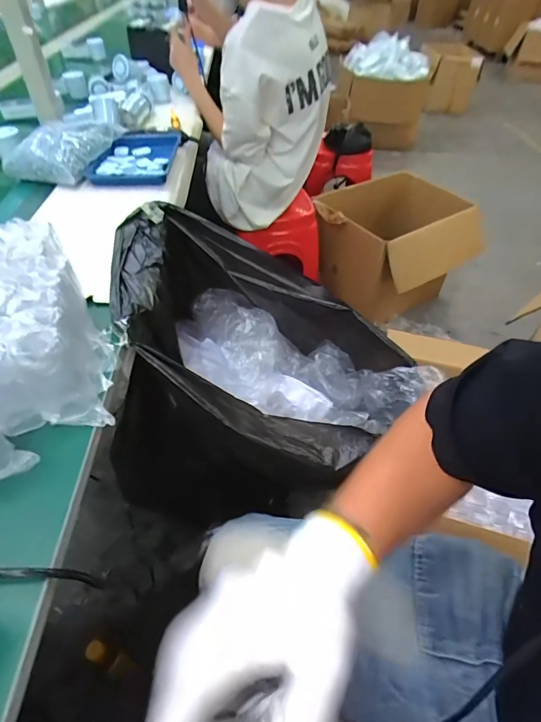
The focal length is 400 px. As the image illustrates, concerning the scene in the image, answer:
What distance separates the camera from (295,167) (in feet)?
3.875

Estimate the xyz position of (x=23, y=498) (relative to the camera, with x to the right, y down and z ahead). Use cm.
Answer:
(-24.0, 13.3, 39.6)

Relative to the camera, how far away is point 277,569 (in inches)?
12.27

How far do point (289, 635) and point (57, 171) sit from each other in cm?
83.9

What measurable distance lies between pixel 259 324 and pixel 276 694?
58.4 centimetres

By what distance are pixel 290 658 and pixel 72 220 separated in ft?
2.701

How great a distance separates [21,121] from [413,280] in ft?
4.137

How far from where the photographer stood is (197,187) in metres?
1.206

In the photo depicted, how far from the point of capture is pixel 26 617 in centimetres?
33.0

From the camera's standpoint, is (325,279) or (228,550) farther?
(325,279)

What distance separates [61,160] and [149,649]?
3.255ft

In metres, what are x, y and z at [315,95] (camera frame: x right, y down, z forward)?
(0.120, -0.700, 1.064)

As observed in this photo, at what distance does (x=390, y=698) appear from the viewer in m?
0.379

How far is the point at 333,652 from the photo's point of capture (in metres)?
0.258

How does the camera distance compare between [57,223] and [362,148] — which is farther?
[362,148]

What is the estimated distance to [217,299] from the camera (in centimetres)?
88.2

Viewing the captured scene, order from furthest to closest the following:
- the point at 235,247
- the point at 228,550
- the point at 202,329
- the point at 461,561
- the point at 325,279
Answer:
the point at 325,279 > the point at 202,329 > the point at 235,247 > the point at 228,550 > the point at 461,561

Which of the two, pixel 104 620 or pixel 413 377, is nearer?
pixel 413 377

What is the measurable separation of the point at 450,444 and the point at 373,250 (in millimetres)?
1267

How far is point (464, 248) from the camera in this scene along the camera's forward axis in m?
1.450

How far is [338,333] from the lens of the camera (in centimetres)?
79.3

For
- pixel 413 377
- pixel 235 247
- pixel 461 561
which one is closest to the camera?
pixel 461 561

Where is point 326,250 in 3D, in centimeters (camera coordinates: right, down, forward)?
(20.2, -39.8, 145.8)
